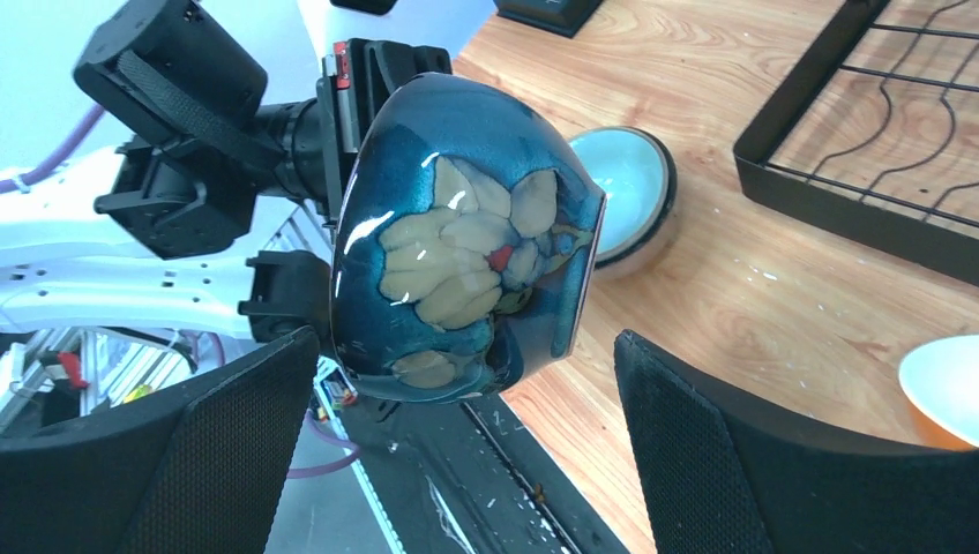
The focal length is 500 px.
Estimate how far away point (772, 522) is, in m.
0.068
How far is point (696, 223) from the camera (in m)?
0.405
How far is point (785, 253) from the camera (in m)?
0.358
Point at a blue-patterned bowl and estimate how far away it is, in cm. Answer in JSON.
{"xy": [473, 201], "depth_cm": 13.6}
